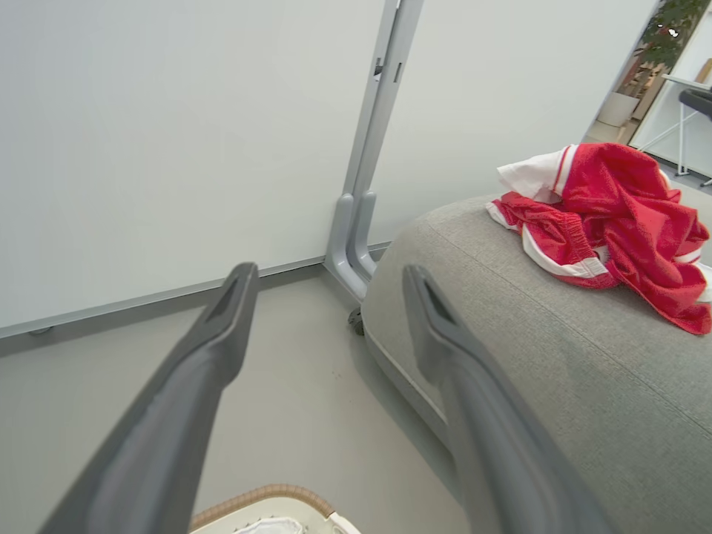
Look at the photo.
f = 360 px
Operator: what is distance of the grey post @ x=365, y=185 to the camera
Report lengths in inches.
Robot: 33.2 in
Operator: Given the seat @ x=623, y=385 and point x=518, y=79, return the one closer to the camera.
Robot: the seat @ x=623, y=385
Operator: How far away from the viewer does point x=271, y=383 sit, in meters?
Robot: 0.647 m
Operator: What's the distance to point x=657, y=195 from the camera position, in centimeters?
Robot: 42.9 cm
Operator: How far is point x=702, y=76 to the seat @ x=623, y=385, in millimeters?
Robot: 3827 mm
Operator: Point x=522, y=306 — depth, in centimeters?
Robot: 45.2 cm
